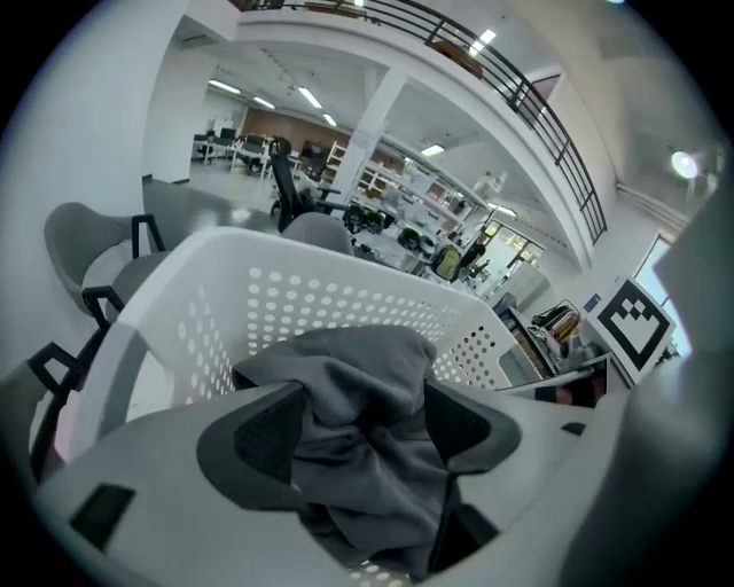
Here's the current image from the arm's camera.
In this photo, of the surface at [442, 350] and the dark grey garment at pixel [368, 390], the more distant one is the surface at [442, 350].
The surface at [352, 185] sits 198 centimetres from the camera.
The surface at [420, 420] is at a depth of 17 centimetres.
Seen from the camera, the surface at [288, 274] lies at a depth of 13 centimetres.
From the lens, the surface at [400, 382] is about 16 centimetres away.
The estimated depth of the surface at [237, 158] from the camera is 390 centimetres.
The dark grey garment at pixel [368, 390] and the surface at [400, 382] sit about 4 centimetres from each other.
